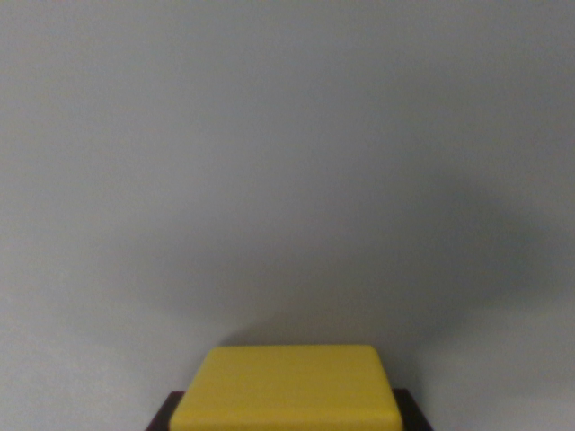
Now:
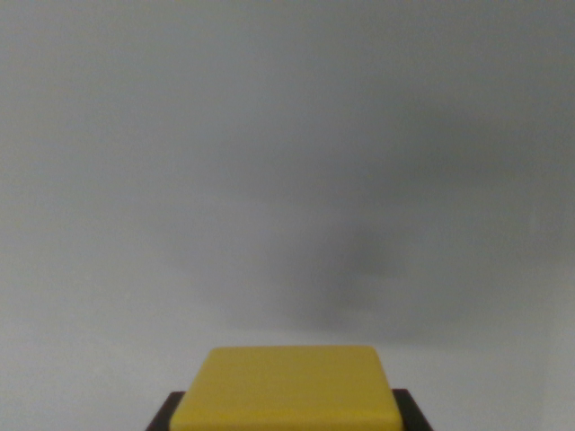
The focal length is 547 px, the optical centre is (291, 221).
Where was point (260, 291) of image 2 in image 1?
[255, 267]
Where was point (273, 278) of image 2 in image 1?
[272, 249]
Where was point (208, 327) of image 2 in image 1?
[183, 318]
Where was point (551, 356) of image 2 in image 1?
out of view
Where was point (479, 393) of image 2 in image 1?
[559, 408]
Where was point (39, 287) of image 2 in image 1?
out of view
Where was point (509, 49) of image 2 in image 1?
out of view
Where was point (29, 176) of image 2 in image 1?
out of view
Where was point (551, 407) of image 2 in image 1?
out of view
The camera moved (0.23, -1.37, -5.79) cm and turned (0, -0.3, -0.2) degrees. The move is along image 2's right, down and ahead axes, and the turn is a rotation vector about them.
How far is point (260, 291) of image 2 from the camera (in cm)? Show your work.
In image 1: (255, 267)
Lens distortion: small
Corrected for the turn = (255, 267) rotated by (0, 0.3, 0.2) degrees = (258, 267)
Shift in y = 267 - 291 = -24 px
Pixels from centre = 267 - 221 = 46 px
Depth = (focal length · move down - pixels from centre · move ahead) / shift = (547 · (-1.37) - 46 · (-5.79)) / (-24) = (-749.39 - (-266.34)) / (-24) = -483.05 / (-24) = 20.1 cm
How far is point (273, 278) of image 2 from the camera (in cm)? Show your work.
In image 1: (272, 249)
Lens distortion: small
Corrected for the turn = (272, 249) rotated by (0, 0.3, 0.2) degrees = (275, 249)
Shift in y = 249 - 278 = -29 px
Pixels from centre = 249 - 221 = 28 px
Depth = (focal length · move down - pixels from centre · move ahead) / shift = (547 · (-1.37) - 28 · (-5.79)) / (-29) = (-749.39 - (-162.12)) / (-29) = -587.27 / (-29) = 20.3 cm
